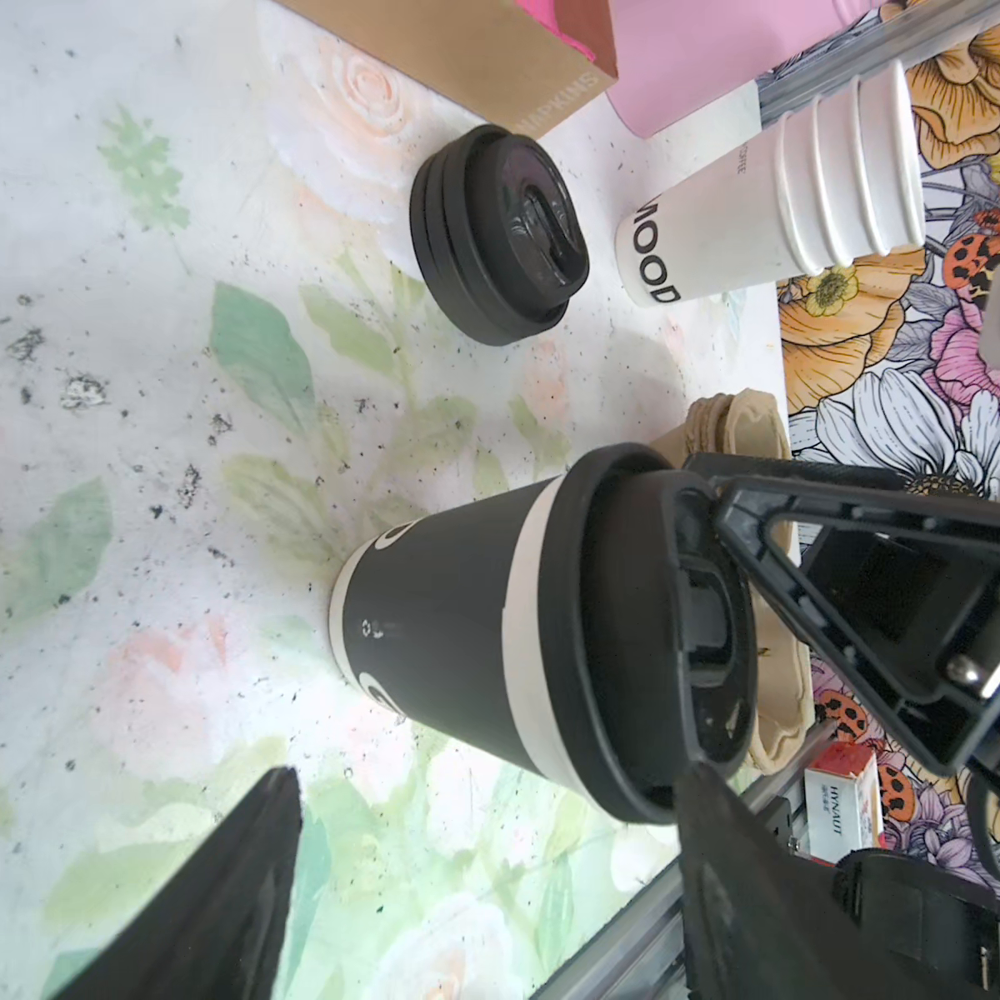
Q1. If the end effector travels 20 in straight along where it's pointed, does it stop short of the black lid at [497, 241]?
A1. No

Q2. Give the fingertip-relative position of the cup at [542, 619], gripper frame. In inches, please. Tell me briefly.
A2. Should be 0.4 in right, 0.2 in up and 1.5 in forward.

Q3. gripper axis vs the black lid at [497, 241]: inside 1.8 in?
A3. No

